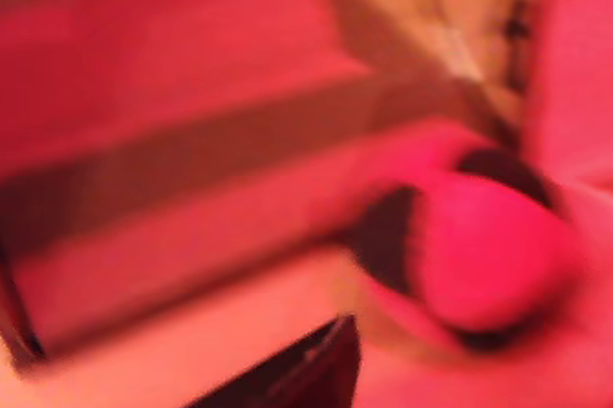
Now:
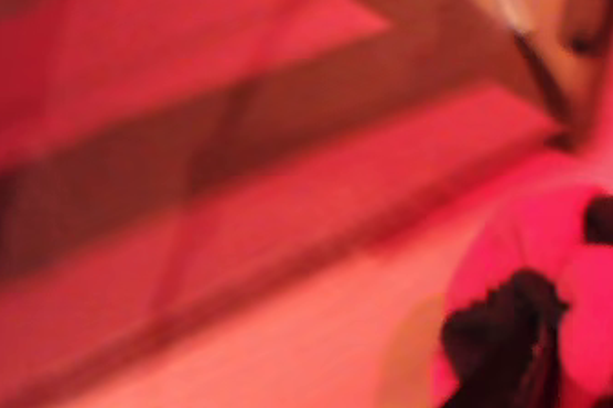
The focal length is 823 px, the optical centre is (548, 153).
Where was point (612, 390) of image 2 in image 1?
moved
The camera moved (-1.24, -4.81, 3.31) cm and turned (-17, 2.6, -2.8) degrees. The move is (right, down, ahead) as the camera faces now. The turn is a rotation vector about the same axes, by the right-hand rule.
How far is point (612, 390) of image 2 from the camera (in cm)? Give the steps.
In image 1: it moved, so can't triangulate
Depth ~ 11.0 cm
